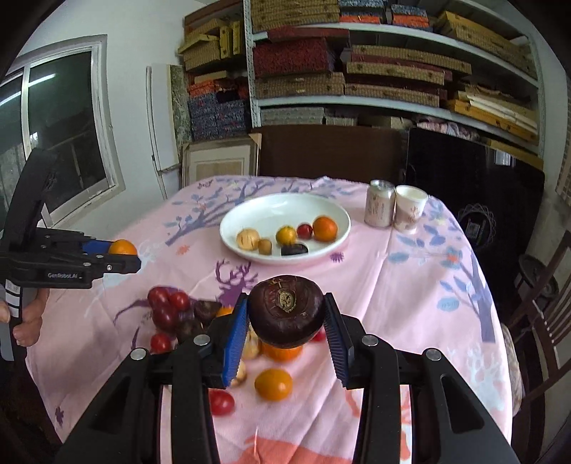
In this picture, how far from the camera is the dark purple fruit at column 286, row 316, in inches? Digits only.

4.1

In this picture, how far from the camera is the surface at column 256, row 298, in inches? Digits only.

4.4

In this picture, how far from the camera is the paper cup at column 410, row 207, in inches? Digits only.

15.1

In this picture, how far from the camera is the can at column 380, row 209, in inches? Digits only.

16.6

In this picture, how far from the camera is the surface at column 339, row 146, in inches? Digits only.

43.7

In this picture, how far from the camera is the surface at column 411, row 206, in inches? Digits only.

15.0

